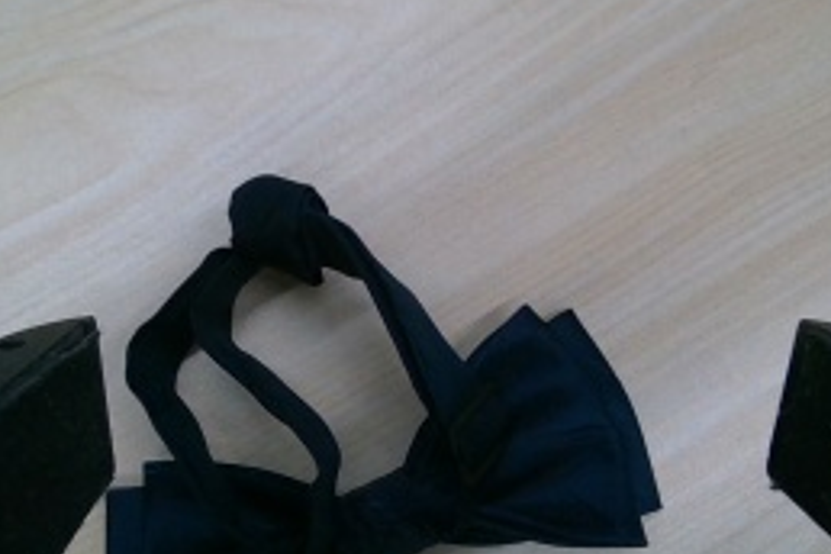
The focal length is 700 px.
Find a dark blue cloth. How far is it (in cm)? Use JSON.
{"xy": [243, 549], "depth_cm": 14.3}
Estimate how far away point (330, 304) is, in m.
0.161
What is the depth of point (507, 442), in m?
0.147
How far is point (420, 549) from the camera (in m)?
0.146
